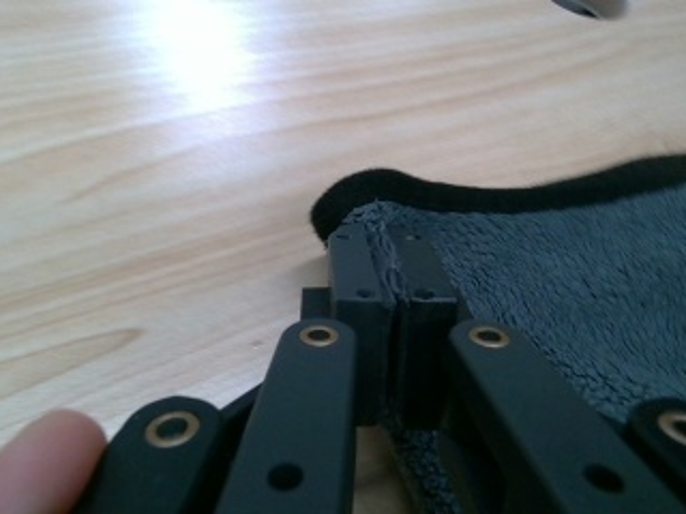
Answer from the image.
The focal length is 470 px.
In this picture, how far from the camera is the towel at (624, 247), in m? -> Looks like 0.152 m.
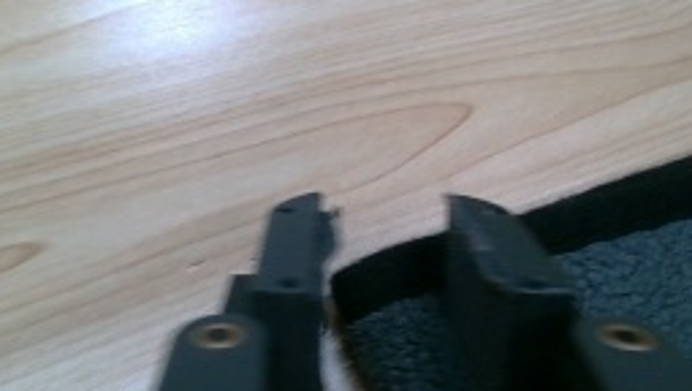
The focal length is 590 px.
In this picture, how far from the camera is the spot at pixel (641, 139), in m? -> Looks like 0.150 m.
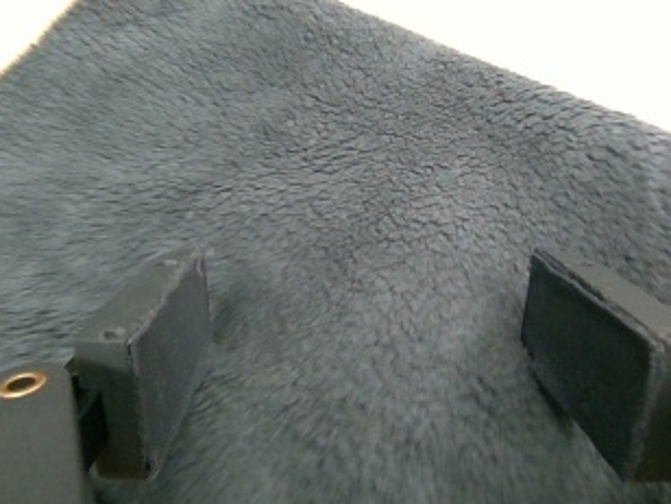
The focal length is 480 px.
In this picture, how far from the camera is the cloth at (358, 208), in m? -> Looks like 0.103 m.
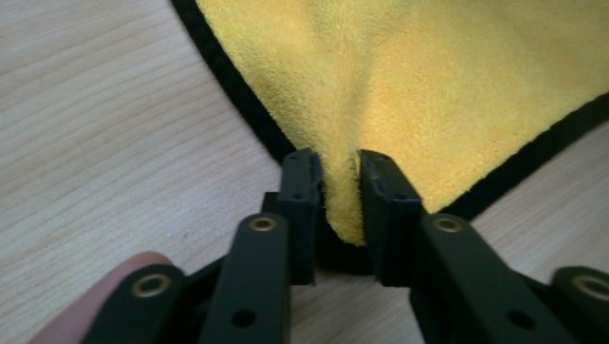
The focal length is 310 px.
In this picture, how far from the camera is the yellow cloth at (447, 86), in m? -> Looks like 0.124 m.
